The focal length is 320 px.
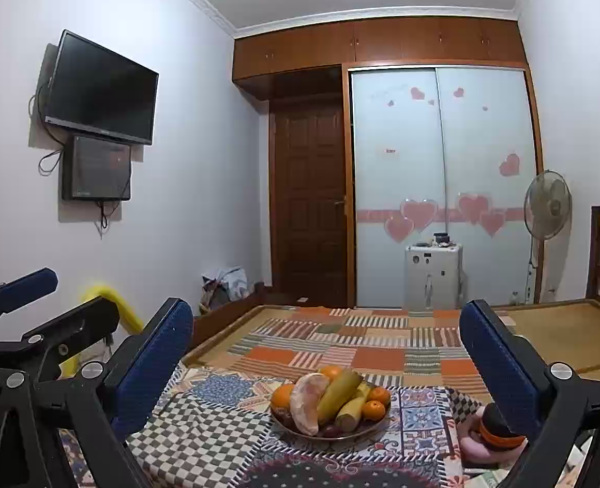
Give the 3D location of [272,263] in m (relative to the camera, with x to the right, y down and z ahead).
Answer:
(-0.282, 0.199, 3.320)

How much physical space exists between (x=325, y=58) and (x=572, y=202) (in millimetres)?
2167

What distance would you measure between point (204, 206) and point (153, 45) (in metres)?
1.214

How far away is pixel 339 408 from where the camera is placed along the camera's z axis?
446 mm

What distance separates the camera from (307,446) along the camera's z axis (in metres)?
0.404

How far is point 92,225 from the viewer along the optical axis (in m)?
1.333

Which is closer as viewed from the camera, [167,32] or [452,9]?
[167,32]

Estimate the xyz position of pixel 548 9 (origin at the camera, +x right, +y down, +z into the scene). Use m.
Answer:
(1.638, -1.527, 1.192)

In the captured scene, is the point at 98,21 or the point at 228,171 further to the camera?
the point at 228,171

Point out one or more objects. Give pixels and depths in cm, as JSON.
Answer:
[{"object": "fruit bowl", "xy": [331, 431], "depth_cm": 41.0}, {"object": "wooden door", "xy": [311, 203], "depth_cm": 312.3}, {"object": "sliding wardrobe", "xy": [443, 182], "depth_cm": 216.9}]

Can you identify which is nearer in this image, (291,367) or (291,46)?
(291,367)

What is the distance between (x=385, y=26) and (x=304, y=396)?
2.697 meters

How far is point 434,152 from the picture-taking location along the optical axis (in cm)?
216.8

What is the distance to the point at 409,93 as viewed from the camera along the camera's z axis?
2174mm

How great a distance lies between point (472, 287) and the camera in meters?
2.152

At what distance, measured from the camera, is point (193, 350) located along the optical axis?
1145 mm

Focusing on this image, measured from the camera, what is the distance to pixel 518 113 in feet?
6.221

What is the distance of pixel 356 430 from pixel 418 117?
229.8 centimetres
